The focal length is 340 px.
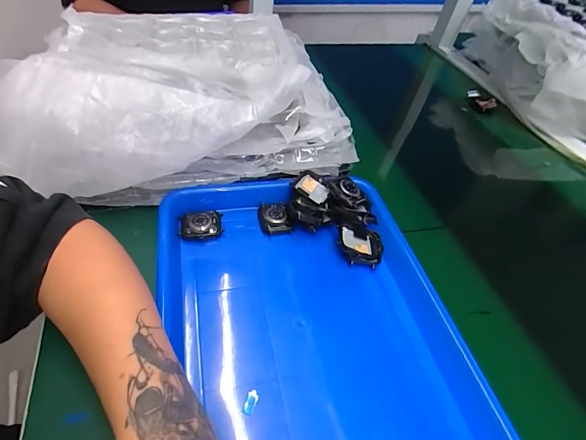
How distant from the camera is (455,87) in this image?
84.4 cm

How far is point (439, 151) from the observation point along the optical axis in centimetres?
116.1

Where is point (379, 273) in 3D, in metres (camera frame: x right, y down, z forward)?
(0.087, 0.055, 0.366)

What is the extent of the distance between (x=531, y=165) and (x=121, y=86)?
693mm

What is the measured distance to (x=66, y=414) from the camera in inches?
9.56

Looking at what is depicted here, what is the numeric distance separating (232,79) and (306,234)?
0.184 m

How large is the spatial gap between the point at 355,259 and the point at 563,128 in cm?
48.5

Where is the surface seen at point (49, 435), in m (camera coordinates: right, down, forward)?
(-0.181, 0.160, 0.237)

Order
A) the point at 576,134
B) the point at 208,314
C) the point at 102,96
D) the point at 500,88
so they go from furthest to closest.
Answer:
the point at 500,88, the point at 576,134, the point at 208,314, the point at 102,96

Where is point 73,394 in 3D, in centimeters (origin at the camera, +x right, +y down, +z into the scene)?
(-16.9, 13.4, 24.8)

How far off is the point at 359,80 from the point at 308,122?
22.16 inches

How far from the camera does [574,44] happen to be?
0.565m

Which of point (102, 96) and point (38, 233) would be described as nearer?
point (38, 233)

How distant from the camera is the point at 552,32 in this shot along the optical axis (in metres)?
0.596

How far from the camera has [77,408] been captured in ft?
0.806

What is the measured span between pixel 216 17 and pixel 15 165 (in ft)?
1.127

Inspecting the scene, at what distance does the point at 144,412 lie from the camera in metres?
0.157

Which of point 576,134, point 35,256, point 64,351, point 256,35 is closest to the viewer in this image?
point 35,256

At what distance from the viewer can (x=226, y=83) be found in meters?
0.348

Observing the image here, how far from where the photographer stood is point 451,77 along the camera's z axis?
0.830m

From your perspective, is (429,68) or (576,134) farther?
(429,68)

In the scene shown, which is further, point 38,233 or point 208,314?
point 208,314

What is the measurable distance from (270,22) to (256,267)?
14.73 inches
